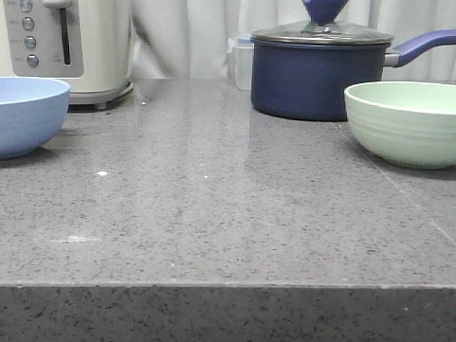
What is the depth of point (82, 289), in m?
0.24
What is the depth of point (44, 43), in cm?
54.5
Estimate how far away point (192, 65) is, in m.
0.83
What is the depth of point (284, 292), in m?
0.24
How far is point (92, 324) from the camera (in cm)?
25.3
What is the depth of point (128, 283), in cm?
24.5
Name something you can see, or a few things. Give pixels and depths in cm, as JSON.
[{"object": "green bowl", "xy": [413, 124], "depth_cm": 35.5}, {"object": "white curtain", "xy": [179, 29], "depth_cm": 83.7}, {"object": "cream toaster", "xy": [76, 35], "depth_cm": 54.3}, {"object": "dark blue saucepan", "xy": [294, 81], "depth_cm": 53.3}, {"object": "glass pot lid blue knob", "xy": [325, 8], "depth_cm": 55.1}]
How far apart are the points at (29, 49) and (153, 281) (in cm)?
41.6
